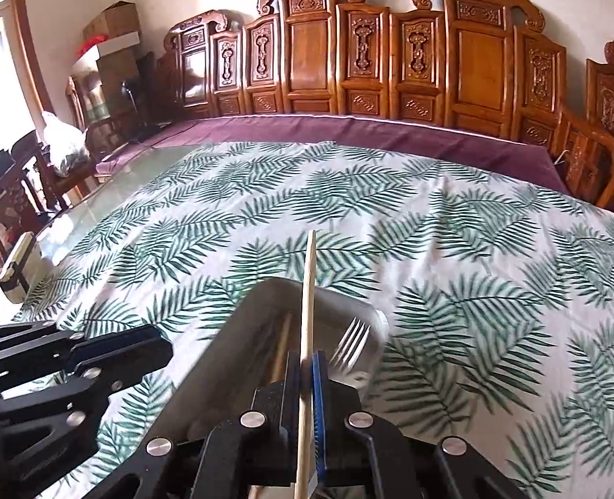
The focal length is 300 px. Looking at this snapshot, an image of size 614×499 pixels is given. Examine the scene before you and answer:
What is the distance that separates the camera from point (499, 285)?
0.289m

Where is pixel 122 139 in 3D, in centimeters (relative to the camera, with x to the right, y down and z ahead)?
(-106.0, -67.7, 142.3)

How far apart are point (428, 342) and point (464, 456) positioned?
21.3cm

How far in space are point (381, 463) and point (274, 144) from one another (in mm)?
678

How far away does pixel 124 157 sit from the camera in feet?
3.969

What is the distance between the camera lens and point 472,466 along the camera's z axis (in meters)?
0.051

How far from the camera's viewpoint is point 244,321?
0.252 m

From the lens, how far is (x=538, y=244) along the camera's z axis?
1.080ft

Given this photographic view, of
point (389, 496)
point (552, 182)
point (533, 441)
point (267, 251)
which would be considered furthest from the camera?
point (552, 182)

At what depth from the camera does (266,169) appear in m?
0.559

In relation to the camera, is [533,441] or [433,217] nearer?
[533,441]

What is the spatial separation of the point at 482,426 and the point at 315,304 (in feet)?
0.596

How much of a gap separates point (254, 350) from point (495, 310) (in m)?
0.250

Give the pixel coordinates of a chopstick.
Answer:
(307, 300)

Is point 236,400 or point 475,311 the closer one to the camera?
point 236,400

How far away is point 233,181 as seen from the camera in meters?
0.546

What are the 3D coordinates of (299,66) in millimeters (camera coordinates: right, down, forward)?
(-33, -824, 1162)

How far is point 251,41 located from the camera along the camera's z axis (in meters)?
1.190
